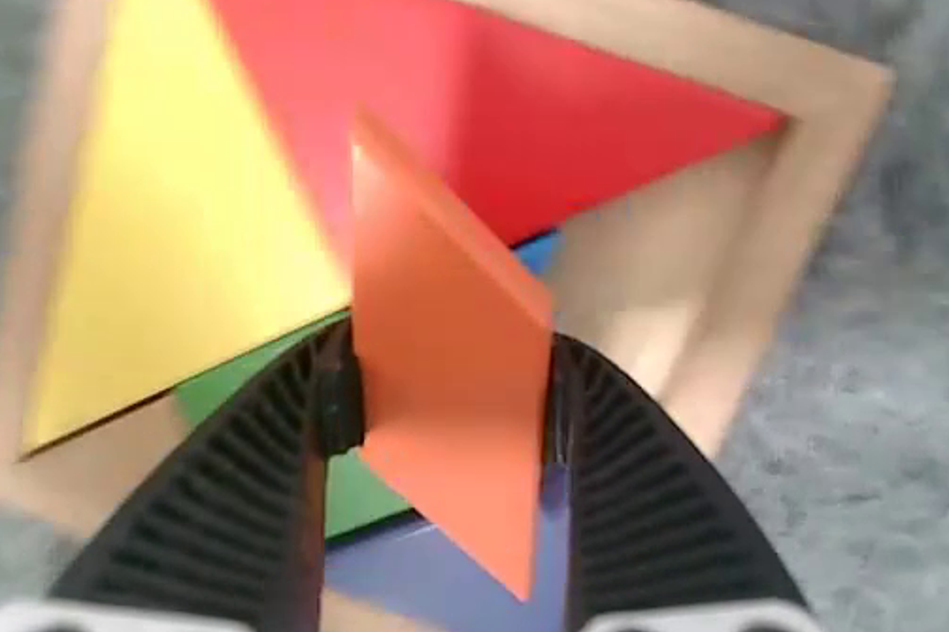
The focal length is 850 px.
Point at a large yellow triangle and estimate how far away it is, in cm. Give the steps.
Location: (197, 259)
Edge pixels: (80, 174), (313, 222)
Apparent span = sqrt((313 - 80)**2 + (222 - 174)**2) = 238 px
Real span ~ 4.1 cm
Distance = focal length * real span / apparent span = 850 * 4.1 / 238 = 14.6 cm
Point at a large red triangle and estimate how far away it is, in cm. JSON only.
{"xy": [536, 125], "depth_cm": 12.5}
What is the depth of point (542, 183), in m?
0.127
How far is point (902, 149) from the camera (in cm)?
12.5
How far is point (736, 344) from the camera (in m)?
0.129
